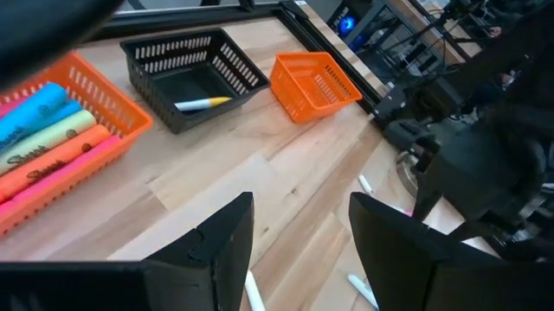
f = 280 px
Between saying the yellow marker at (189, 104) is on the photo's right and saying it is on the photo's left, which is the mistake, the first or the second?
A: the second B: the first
B
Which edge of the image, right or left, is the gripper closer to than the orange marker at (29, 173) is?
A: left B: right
B
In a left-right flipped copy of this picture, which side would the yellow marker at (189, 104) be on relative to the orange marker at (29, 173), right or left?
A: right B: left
B
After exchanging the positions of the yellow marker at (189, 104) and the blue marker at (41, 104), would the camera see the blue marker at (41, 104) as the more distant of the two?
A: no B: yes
B
